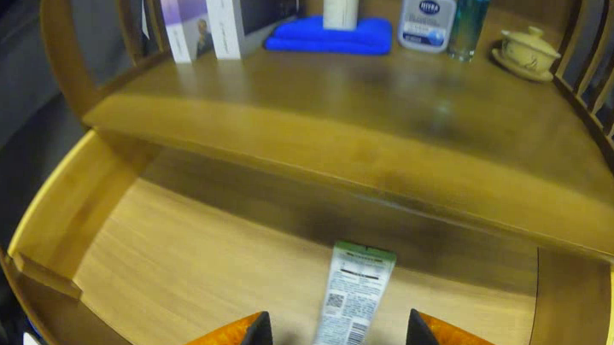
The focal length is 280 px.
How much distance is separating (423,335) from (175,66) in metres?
0.39

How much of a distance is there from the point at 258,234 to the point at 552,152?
276 millimetres

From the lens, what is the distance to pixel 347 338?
0.18 m

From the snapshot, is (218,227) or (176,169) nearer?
(218,227)

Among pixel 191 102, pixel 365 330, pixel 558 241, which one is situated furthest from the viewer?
pixel 191 102

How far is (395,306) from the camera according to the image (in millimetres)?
199

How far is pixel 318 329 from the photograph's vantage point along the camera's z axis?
185 millimetres

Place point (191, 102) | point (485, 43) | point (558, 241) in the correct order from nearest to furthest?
point (558, 241) < point (191, 102) < point (485, 43)

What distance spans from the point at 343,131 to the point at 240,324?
143 mm

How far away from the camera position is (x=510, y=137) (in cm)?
17.0

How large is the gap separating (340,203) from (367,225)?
0.128ft

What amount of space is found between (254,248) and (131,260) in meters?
0.14

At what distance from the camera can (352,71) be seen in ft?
0.81

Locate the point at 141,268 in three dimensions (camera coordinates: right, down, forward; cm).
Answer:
(-17.4, 10.3, 23.4)

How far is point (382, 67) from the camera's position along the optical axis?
25.2 cm

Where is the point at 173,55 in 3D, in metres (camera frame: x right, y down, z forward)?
(-0.173, -0.175, 0.299)

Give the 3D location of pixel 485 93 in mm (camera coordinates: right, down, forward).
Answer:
(166, -94, 220)

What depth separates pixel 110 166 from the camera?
27.2 centimetres

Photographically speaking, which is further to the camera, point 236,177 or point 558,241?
point 236,177

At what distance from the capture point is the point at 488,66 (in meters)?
0.28

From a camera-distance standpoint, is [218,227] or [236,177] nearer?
[218,227]

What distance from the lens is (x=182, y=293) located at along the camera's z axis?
216mm

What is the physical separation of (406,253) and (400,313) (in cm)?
6.5
